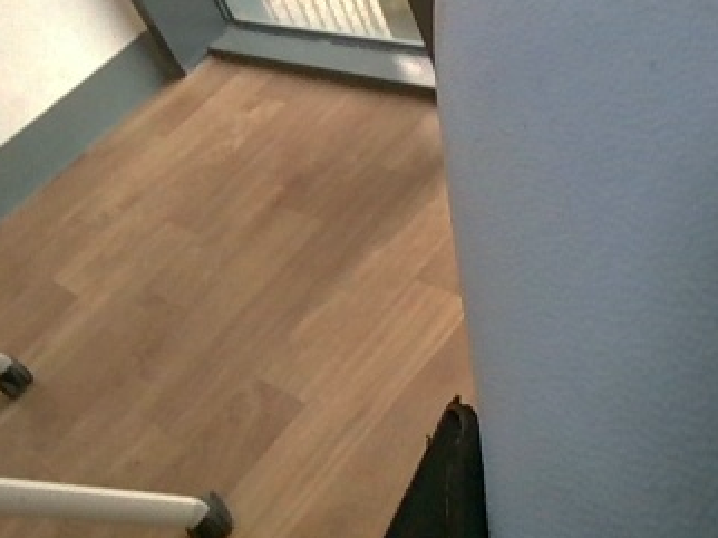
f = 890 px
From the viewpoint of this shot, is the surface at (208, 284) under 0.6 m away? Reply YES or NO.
NO
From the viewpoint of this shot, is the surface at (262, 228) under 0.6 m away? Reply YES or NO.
NO
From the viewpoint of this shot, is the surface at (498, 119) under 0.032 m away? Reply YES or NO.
NO
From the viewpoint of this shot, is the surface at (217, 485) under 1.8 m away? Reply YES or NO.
YES
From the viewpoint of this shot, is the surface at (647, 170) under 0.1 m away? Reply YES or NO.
YES
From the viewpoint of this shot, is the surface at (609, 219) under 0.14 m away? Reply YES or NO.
YES
